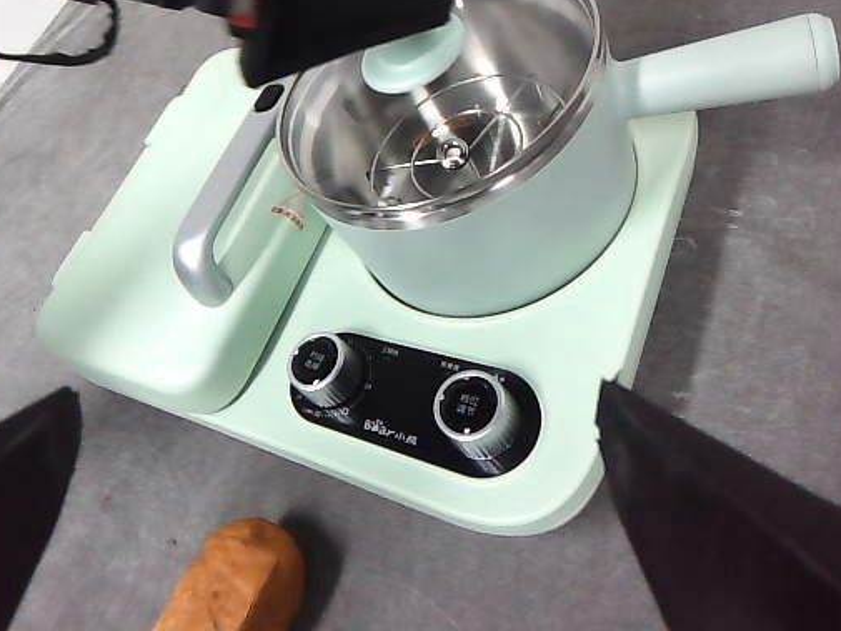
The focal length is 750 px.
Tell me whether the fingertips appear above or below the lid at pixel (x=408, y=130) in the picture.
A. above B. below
B
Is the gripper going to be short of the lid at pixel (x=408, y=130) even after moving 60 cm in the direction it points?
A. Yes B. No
B
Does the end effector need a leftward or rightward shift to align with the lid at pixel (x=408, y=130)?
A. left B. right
B
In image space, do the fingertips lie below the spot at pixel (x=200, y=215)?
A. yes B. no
A
